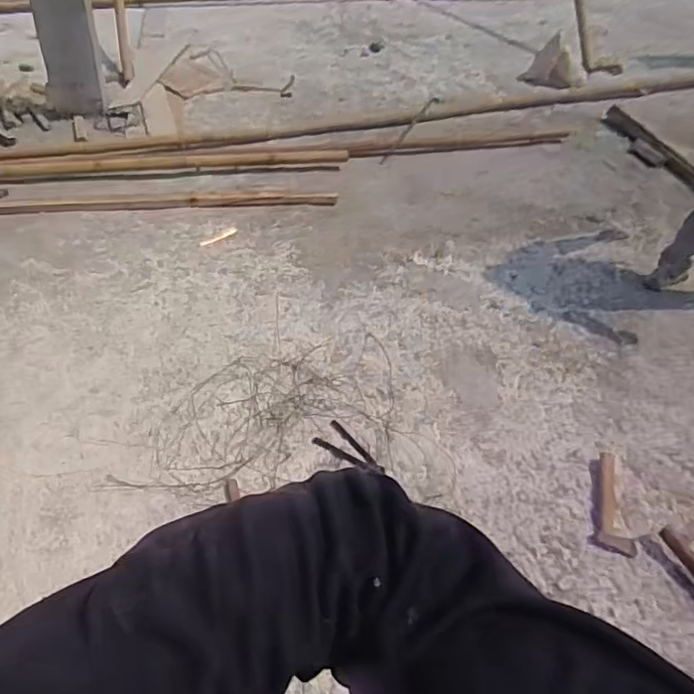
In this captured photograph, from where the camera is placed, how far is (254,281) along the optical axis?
2.379 meters

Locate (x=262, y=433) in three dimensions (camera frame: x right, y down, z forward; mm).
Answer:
(-273, 276, 1790)

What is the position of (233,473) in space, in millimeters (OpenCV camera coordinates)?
(-346, 383, 1673)

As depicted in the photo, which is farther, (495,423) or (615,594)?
(495,423)

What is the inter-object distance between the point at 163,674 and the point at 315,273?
89.86 inches

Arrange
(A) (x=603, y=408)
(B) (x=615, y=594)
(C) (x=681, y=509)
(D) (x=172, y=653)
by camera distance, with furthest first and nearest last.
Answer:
1. (A) (x=603, y=408)
2. (C) (x=681, y=509)
3. (B) (x=615, y=594)
4. (D) (x=172, y=653)

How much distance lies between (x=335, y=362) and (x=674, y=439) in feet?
3.680

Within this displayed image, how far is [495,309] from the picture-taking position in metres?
2.400

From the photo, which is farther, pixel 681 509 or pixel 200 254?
pixel 200 254

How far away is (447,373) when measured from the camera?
2.143 metres

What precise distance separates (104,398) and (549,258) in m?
1.909

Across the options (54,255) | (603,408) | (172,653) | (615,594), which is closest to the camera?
(172,653)

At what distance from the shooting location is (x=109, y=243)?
2.435 m

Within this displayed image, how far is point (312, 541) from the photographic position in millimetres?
243

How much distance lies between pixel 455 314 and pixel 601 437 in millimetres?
683

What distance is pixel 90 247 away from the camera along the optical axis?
2.411 m

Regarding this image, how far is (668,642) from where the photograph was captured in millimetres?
1590

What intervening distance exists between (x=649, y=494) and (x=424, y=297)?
40.69 inches

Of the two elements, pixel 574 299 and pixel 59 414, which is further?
pixel 574 299

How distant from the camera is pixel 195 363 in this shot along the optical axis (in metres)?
1.993

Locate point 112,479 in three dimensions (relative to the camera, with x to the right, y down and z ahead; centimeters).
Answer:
(-72.6, 40.6, 163.1)

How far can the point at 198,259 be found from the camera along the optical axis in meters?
2.425

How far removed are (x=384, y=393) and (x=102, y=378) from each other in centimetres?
98.9
